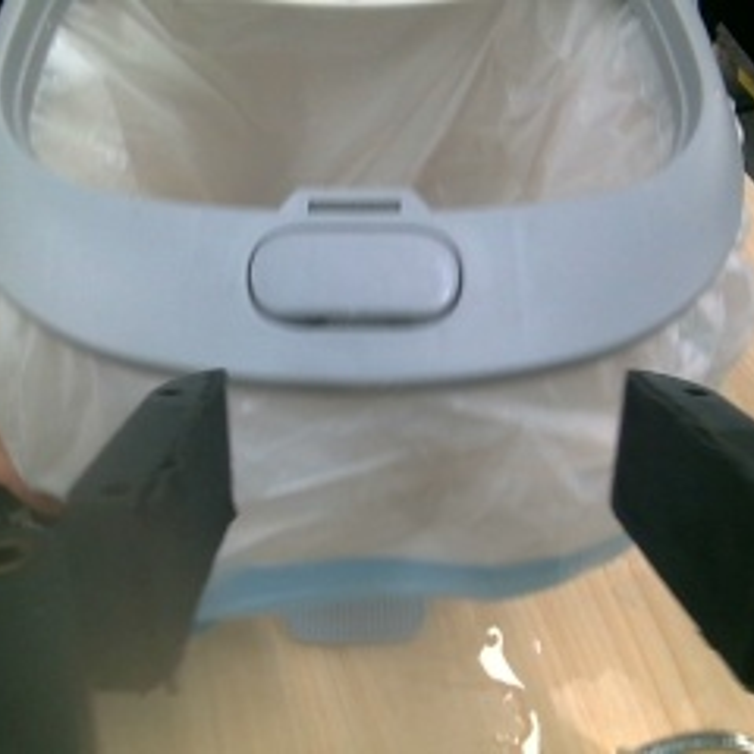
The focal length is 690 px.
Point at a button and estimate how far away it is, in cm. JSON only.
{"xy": [353, 274], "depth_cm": 13.3}
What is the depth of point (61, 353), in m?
0.14
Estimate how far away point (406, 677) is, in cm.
32.7
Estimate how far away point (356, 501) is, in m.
0.16
